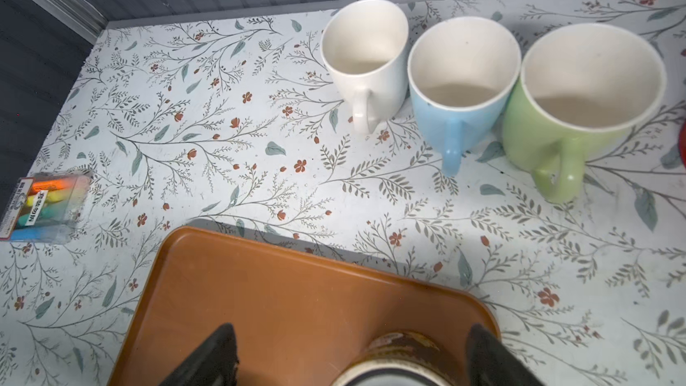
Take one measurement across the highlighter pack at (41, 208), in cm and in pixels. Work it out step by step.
Actual size ≈ 10.4 cm
Edge pixels: (40, 242), (43, 175)
Apparent size = √((43 - 40)² + (242 - 175)²) = 67 px
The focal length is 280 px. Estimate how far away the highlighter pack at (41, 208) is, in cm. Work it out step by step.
Distance from the camera = focal length × actual size / apparent size = 280 × 10.4 / 67 = 43.5 cm
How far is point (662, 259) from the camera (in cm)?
22.8
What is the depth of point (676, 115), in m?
0.26
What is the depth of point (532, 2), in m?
0.33
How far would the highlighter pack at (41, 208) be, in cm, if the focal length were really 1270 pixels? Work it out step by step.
Distance from the camera = focal length × actual size / apparent size = 1270 × 10.4 / 67 = 197.1 cm
